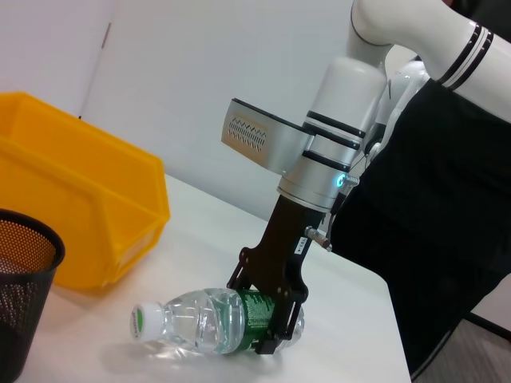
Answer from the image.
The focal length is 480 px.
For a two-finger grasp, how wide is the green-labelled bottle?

5.6 cm

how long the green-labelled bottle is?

13.0 cm

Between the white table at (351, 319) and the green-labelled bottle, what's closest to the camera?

the green-labelled bottle

